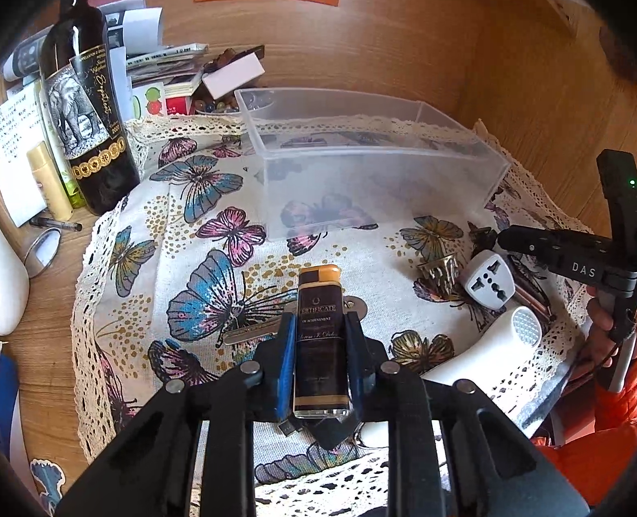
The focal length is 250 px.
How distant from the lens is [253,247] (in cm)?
17.3

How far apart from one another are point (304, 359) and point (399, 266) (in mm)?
114

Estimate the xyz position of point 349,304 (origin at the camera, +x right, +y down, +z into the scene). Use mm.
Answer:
(19, 29, 154)

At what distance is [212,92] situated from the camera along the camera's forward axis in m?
0.23

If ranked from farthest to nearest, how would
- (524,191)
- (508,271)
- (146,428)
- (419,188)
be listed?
1. (524,191)
2. (419,188)
3. (508,271)
4. (146,428)

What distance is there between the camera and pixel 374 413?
0.06 meters

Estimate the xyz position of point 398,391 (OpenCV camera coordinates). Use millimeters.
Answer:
(23, 38, 62)

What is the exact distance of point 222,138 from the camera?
247mm

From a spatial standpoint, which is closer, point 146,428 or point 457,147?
point 146,428

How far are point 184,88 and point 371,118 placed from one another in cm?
25.6

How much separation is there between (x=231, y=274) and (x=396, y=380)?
0.12 meters

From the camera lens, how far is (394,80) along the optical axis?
0.36 meters

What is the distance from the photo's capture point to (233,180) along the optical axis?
214 millimetres

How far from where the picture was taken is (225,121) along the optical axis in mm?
243

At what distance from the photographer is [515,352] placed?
0.11m

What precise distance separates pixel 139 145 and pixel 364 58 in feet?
1.18

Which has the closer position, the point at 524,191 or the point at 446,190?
the point at 446,190

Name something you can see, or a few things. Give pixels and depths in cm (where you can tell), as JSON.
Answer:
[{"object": "elephant label", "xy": [87, 116]}, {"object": "white lace-trimmed butterfly cloth", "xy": [179, 246]}, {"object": "amber cap", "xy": [328, 273], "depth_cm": 12.6}]
